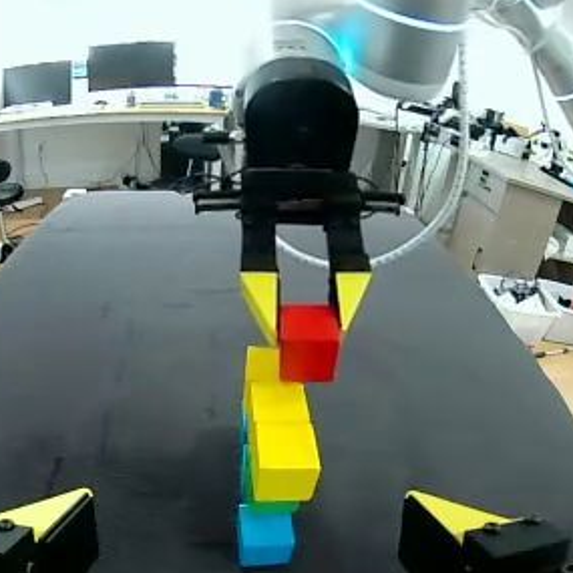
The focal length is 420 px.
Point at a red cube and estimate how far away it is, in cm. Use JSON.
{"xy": [310, 324], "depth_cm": 22.0}
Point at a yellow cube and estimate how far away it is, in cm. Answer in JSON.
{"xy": [282, 449], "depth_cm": 20.6}
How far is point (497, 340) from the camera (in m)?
0.458
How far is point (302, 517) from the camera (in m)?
0.271
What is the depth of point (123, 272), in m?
0.513
